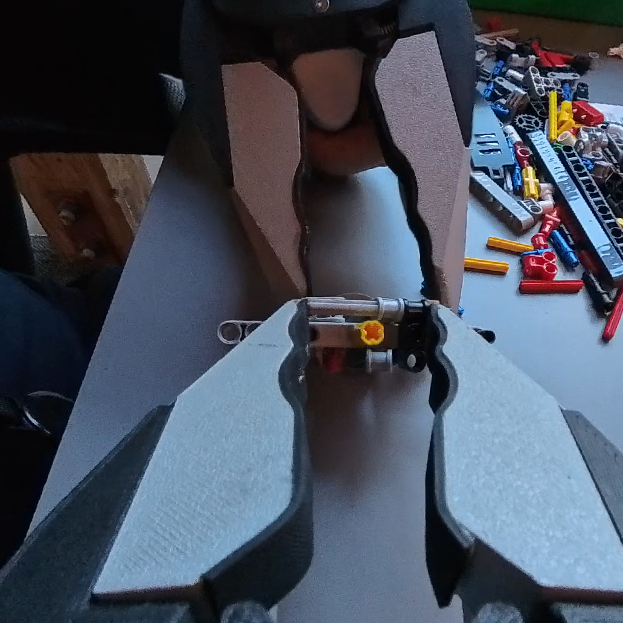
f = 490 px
**How big is the depth gap between point [81, 14] and point [325, 612]?
(1) 6.3 inches
(2) 13.6 inches**
(1)

**please estimate depth for point [471, 258]
(1) 9.2 inches
(2) 13.6 inches**
(1)

**What's the distance from my viewpoint to point [146, 252]?
(1) 34.4 inches
(2) 5.2 inches
(3) 9.8 inches
(4) 18.3 inches**
(3)

**Which of point [387, 309] and point [441, 373] is at the greater distance from the camera?
(1) point [441, 373]
(2) point [387, 309]**
(2)

**Give the depth of point [17, 485] relative to the camera.
(1) 16.1 inches
(2) 8.1 inches
(3) 32.2 inches**
(2)

**Measure the straight-line distance from point [17, 485] to point [387, 309].
(1) 6.6 inches
(2) 9.9 inches
(3) 15.0 inches**
(1)

